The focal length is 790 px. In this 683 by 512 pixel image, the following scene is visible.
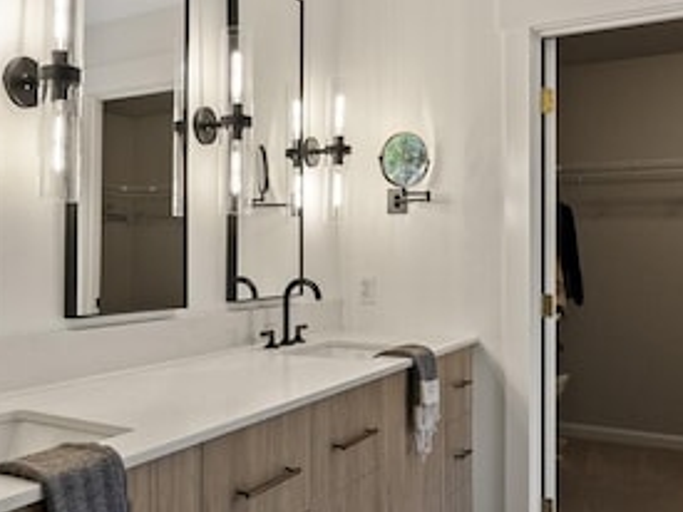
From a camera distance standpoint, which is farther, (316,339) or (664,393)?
(664,393)

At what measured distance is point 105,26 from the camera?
2.13m

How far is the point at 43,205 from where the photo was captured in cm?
190

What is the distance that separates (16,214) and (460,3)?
7.04 ft

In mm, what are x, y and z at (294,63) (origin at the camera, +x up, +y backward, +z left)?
(762, -3152, 200)

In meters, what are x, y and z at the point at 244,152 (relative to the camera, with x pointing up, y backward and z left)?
(0.34, -2.63, 0.33)

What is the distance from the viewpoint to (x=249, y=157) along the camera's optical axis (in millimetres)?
2665

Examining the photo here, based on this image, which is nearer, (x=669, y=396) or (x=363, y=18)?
(x=363, y=18)

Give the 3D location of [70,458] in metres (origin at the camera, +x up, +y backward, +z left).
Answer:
(-0.32, -1.20, 0.43)

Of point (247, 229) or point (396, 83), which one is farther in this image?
point (396, 83)

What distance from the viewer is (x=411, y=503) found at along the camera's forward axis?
257 centimetres

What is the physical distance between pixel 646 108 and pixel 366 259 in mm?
2715

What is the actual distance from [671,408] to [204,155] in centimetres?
385

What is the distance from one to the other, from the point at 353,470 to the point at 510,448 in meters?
1.23

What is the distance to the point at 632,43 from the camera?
500cm

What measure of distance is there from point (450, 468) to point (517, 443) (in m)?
0.36

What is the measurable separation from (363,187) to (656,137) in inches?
103

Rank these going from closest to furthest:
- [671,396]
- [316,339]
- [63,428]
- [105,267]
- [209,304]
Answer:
1. [63,428]
2. [105,267]
3. [209,304]
4. [316,339]
5. [671,396]

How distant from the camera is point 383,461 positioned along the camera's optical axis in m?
2.36

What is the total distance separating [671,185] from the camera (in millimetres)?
5298

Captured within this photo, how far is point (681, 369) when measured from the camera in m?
5.30

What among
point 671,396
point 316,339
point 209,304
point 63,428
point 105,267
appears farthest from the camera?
point 671,396

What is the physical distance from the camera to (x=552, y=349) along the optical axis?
336 cm
